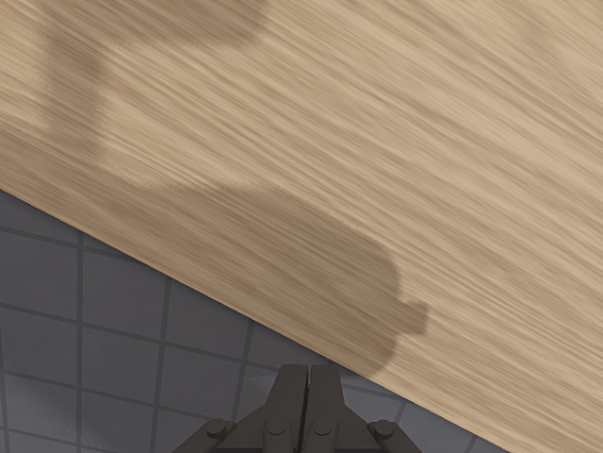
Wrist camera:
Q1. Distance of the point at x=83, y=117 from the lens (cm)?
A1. around 11.6 cm

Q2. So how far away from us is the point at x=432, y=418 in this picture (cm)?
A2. around 13.5 cm

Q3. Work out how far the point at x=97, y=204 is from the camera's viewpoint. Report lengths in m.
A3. around 0.125 m

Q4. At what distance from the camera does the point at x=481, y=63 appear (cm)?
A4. around 9.3 cm

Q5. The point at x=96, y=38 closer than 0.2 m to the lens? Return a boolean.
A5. true

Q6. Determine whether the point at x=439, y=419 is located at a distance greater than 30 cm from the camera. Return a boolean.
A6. false

